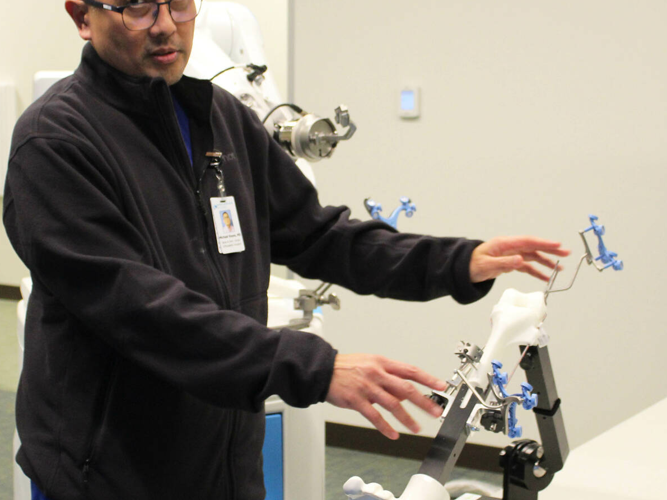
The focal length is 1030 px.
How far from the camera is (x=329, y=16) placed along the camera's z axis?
12.9 ft

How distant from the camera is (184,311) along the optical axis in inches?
48.1

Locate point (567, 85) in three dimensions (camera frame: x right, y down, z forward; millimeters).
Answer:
(809, -570, 3546)

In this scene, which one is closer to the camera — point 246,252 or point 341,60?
point 246,252

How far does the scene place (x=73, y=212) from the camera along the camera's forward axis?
1.28 meters

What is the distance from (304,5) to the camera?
13.0 ft

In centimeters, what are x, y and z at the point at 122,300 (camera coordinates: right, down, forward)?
(-25, 6, 124)

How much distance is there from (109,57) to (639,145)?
95.5 inches

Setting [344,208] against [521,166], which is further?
[521,166]

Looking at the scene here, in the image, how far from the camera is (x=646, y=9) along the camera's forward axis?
339 cm

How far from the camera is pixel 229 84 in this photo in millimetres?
2289

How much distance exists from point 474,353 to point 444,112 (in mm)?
2548

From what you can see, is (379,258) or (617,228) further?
(617,228)

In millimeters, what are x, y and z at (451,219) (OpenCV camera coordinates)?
(437, -112, 3803)

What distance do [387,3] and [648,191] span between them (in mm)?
1186

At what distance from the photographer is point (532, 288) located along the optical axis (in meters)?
3.71

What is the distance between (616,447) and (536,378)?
38 cm

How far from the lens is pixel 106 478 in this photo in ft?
4.52

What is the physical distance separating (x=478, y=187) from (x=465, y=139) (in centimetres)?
18

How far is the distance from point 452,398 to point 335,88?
2789mm

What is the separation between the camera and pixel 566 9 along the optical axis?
3.52m
